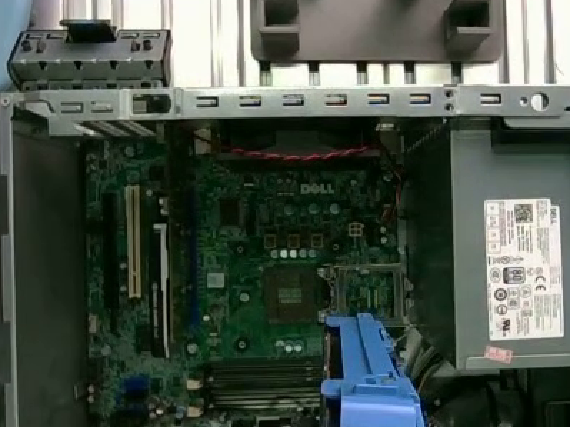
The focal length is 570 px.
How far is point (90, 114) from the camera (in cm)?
28.5
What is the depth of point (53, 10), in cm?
45.0
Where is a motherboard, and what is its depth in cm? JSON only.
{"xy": [226, 253], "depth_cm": 44.4}
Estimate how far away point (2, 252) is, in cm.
28.8
